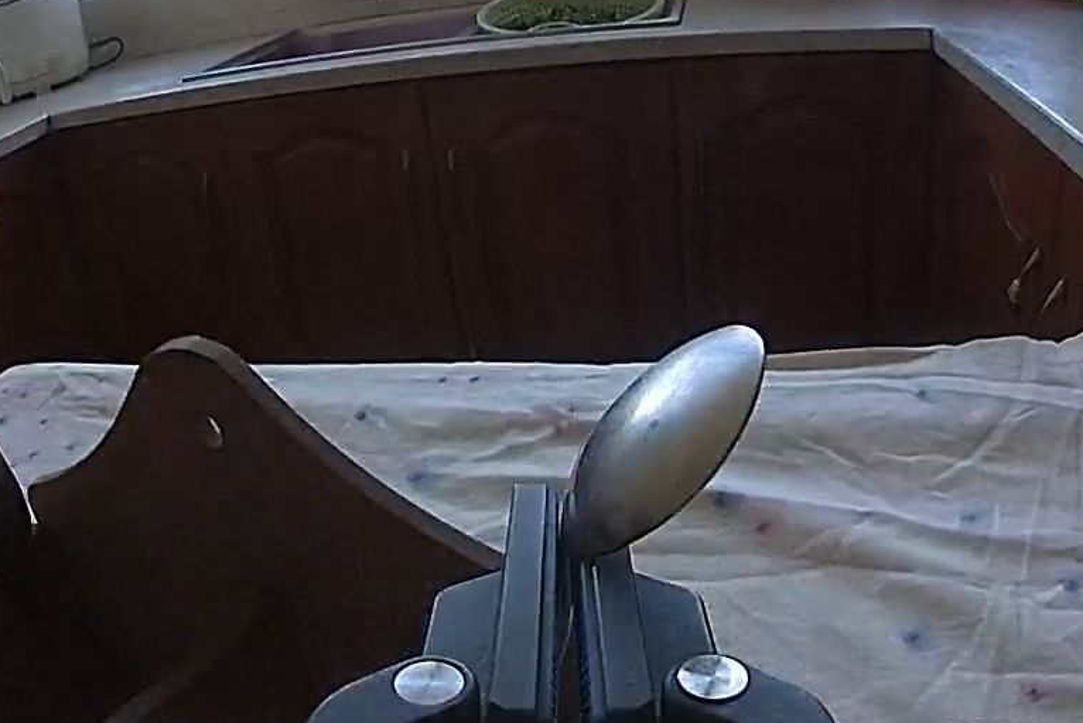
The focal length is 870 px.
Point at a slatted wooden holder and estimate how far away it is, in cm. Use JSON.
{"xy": [217, 573], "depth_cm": 15.5}
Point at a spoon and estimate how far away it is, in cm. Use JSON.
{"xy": [663, 439], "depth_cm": 10.8}
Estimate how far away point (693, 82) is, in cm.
114.1
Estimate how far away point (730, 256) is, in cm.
123.5
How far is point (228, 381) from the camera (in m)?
0.142
